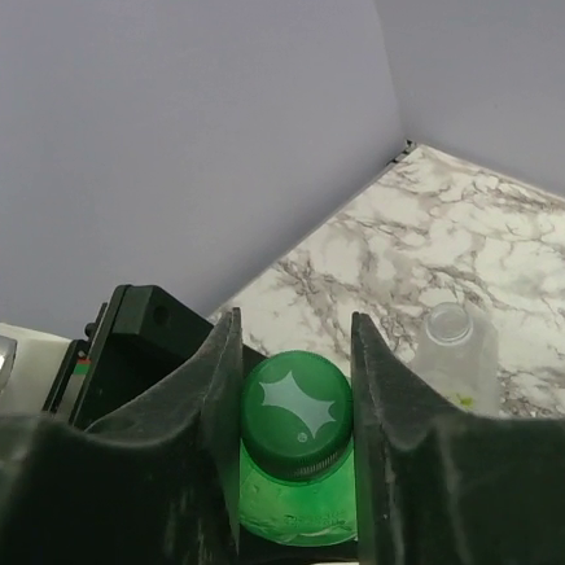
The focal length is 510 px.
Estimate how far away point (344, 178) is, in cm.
94.2
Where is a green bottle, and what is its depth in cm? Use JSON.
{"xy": [294, 459], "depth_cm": 10.7}
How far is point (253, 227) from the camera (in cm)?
85.4
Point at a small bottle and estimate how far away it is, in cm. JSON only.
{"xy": [456, 358], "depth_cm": 44.7}
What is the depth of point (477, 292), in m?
0.720
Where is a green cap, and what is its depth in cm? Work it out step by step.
Position in the image: (294, 394)
Opposite edges: (296, 351), (296, 478)
Size in pixels = 478 - 351 = 127 px
Actual size ≈ 2.7 cm
Depth = focal length * actual size / size in pixels = 510 * 2.7 / 127 = 10.8 cm
